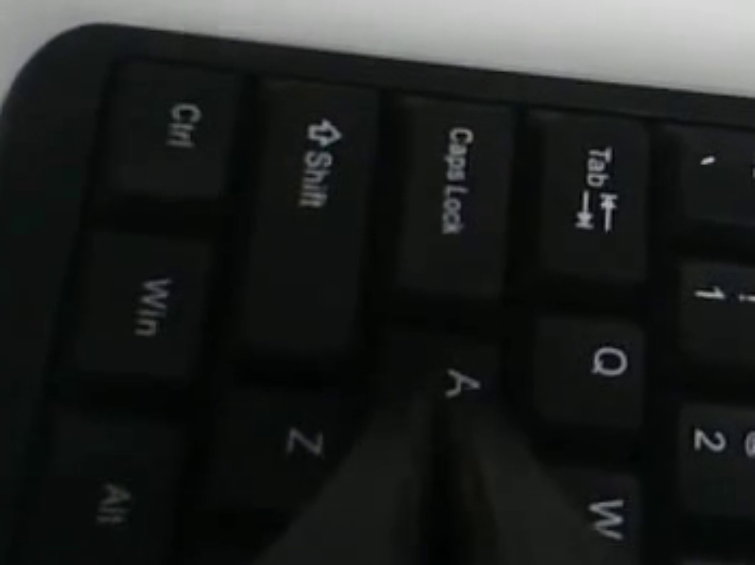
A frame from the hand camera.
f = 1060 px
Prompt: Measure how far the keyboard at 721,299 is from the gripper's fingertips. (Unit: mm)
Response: 49 mm

